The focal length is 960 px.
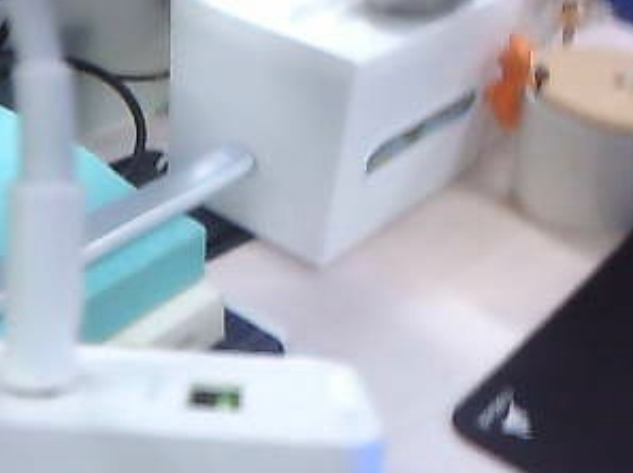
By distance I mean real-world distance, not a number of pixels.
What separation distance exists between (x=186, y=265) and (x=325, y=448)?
1.020ft

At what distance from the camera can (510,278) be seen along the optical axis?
0.546 m

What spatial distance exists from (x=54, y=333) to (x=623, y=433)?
1.356ft

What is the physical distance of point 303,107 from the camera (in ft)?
1.601

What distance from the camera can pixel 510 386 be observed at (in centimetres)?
46.4

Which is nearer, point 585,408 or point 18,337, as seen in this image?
point 18,337

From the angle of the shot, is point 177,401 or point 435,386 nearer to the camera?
point 177,401

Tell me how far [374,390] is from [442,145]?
184 millimetres

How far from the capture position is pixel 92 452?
68 mm

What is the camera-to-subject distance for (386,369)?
0.468 meters

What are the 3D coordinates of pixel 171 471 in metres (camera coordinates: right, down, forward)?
(-0.010, 0.017, 0.068)

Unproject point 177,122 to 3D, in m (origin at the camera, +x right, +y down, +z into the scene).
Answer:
(-0.078, -0.064, 0.544)

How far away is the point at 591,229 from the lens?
58.8cm

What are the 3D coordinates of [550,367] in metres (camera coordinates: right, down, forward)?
(0.112, 0.064, 0.480)

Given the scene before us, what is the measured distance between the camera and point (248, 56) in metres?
0.495

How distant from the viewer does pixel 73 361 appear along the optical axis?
0.079 metres

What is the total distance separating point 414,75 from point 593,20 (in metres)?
0.392

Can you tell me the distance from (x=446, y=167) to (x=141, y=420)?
539 mm

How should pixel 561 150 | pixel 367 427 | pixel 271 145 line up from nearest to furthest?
1. pixel 367 427
2. pixel 271 145
3. pixel 561 150

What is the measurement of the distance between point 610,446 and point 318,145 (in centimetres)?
19.6

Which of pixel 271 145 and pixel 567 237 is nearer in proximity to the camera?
pixel 271 145

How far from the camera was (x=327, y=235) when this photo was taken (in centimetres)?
51.7

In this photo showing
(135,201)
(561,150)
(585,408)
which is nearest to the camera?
(135,201)
